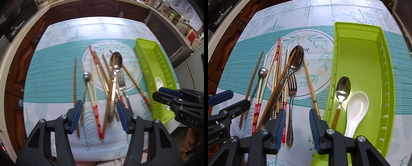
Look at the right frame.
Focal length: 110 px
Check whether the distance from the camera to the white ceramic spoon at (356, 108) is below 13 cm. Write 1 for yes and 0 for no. 0
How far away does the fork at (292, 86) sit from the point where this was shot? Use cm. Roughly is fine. Approx. 23 cm
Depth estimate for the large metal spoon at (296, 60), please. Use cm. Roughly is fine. Approx. 23 cm
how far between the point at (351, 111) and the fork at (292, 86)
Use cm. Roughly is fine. Approx. 13 cm
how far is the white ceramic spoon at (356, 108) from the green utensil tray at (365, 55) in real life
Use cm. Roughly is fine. Approx. 12 cm
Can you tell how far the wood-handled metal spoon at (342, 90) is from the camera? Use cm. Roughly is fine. Approx. 19 cm
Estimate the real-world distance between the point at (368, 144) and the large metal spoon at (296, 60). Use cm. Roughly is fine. Approx. 21 cm
